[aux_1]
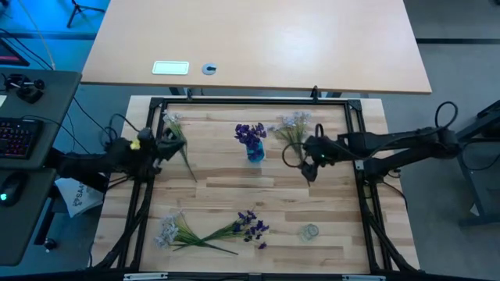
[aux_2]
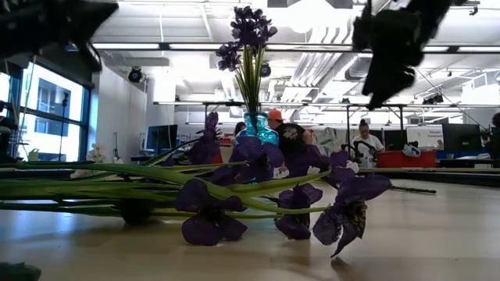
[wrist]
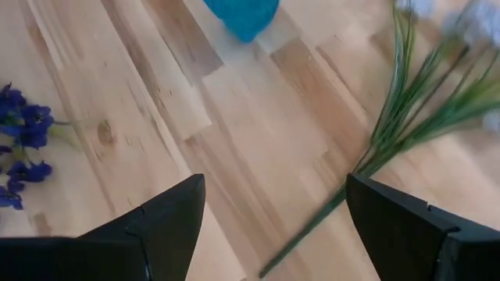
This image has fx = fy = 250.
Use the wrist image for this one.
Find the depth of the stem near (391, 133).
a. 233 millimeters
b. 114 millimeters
a. 233 millimeters
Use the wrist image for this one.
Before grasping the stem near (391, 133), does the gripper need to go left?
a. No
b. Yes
a. No
